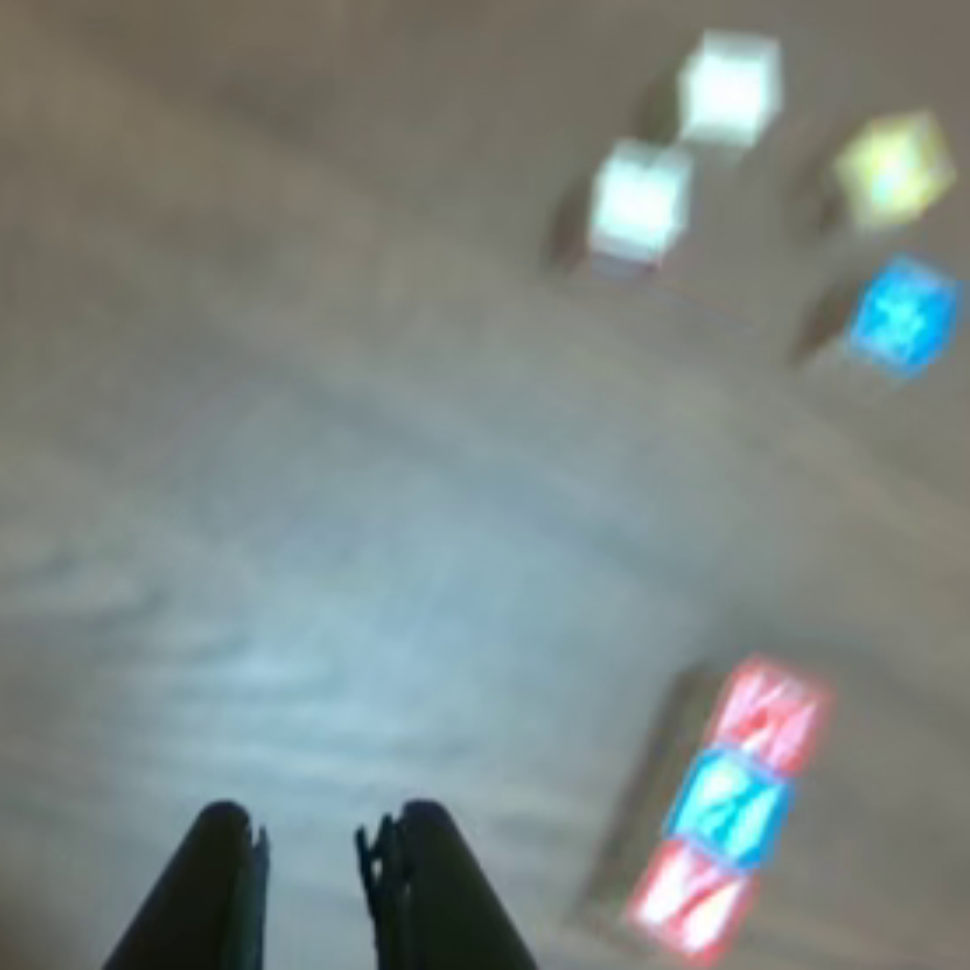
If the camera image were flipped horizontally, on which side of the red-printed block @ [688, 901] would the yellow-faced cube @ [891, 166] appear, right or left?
left
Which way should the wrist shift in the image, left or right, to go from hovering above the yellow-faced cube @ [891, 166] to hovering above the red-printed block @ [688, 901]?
left
